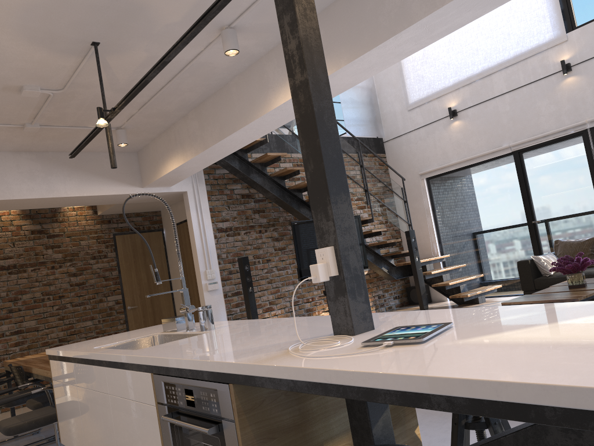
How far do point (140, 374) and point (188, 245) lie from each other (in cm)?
544

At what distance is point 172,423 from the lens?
1865mm

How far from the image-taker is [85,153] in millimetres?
5865

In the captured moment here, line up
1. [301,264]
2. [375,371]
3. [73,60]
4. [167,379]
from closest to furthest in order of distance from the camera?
[375,371] < [167,379] < [73,60] < [301,264]

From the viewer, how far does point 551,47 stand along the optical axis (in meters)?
6.75

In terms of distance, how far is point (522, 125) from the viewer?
7.13 m

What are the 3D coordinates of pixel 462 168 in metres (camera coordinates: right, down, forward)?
(2.57, -0.97, 7.98)

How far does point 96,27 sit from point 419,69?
621cm

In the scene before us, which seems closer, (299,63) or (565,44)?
(299,63)

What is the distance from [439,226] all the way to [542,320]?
728cm

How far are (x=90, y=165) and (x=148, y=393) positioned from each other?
4381 millimetres

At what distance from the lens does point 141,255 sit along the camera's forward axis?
7872 mm

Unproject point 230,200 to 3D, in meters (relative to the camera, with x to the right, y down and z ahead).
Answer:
(-0.90, -0.42, 6.94)

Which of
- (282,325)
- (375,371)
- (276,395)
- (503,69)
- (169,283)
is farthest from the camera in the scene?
(169,283)

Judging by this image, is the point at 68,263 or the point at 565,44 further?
the point at 68,263

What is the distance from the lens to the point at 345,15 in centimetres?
339

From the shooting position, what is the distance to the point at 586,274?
5512 mm

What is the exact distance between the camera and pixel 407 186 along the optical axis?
878 centimetres

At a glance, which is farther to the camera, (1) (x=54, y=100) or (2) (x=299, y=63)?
(1) (x=54, y=100)

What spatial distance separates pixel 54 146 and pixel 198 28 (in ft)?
12.4

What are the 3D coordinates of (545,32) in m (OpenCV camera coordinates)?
(3.27, -2.61, 6.78)

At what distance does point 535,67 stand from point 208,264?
509cm

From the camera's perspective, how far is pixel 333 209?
168 centimetres
